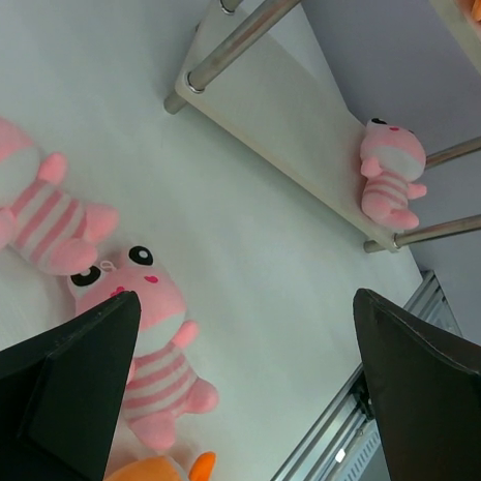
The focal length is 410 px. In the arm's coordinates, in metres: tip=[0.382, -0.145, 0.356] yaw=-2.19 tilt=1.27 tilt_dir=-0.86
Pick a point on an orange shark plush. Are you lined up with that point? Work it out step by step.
Orange shark plush: at (155, 476)
Where the gripper would land, going straight down: (47, 350)
Error right in the picture: about 0.100 m
Error up in the picture: about -0.116 m
Picture right, in the arm's axes = (cos(yaw), sin(yaw)) = (cos(-2.19), sin(-2.19)) = (-0.580, -0.814)
Picture up, in the arm's axes = (-sin(yaw), cos(yaw)) = (0.814, -0.580)
Move = error right * picture right + error up * picture up = 0.100 * (-0.580, -0.814) + (-0.116) * (0.814, -0.580) = (-0.152, -0.014) m
New position = tip + move = (0.382, -0.145) + (-0.152, -0.014) = (0.230, -0.159) m
Length of the move = sqrt((-0.152)^2 + (-0.014)^2) = 0.153 m
Lined up (within 0.02 m)? 0.153 >= 0.02, so no
